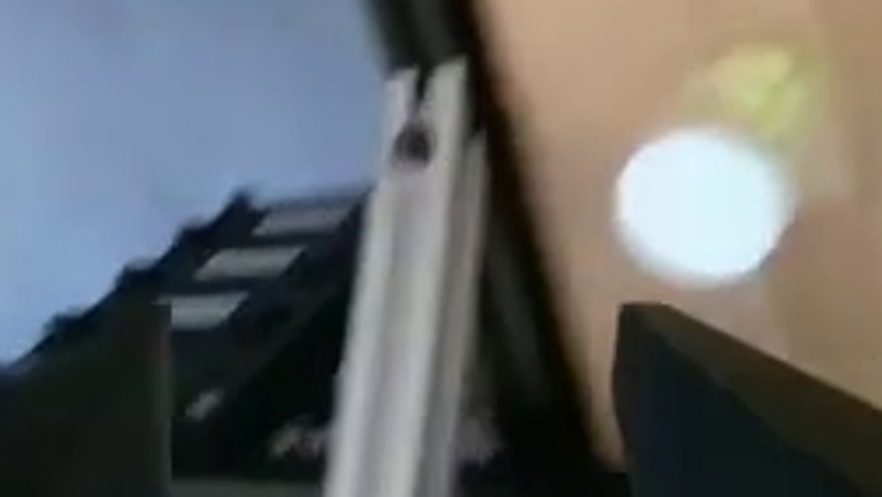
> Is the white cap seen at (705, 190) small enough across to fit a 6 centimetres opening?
yes
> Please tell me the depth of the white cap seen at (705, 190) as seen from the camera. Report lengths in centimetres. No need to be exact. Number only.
18
